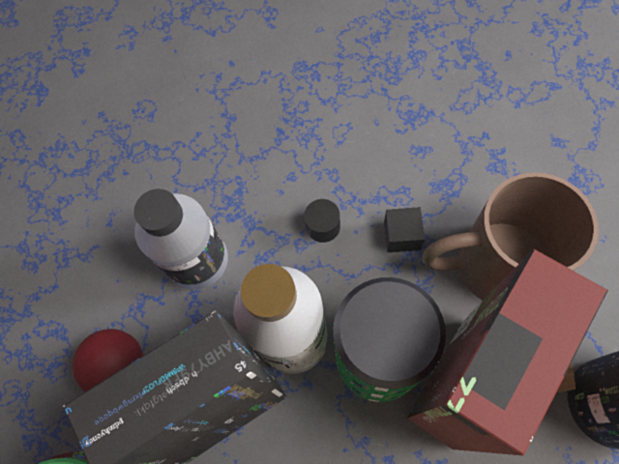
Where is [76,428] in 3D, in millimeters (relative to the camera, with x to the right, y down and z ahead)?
(-112, 95, 271)

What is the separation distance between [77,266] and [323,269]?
0.21m

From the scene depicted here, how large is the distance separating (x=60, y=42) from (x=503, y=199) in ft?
1.50

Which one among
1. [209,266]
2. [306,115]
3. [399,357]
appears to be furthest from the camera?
[306,115]

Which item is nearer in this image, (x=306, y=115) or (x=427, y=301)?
(x=427, y=301)

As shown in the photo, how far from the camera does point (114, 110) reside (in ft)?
1.76

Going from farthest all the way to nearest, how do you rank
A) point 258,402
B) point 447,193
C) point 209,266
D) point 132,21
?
point 132,21
point 447,193
point 209,266
point 258,402

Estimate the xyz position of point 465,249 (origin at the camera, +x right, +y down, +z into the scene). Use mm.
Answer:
(121, 14, 435)

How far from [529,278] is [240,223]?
27.4 cm

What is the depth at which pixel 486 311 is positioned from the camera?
31.6cm

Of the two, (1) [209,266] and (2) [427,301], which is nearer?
(2) [427,301]

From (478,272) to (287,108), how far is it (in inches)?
9.18

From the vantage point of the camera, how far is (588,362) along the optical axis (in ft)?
1.37

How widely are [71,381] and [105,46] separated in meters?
0.33

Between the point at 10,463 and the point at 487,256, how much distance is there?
390mm

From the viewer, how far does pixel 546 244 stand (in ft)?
1.48

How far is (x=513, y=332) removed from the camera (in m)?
0.27

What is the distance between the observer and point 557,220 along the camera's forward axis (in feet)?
1.37

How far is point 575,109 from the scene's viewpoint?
0.51 metres

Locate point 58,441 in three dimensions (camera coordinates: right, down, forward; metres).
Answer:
(-0.194, 0.162, 0.434)

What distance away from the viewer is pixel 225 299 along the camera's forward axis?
0.47m

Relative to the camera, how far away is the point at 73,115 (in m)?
0.54

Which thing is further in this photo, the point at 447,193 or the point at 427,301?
the point at 447,193
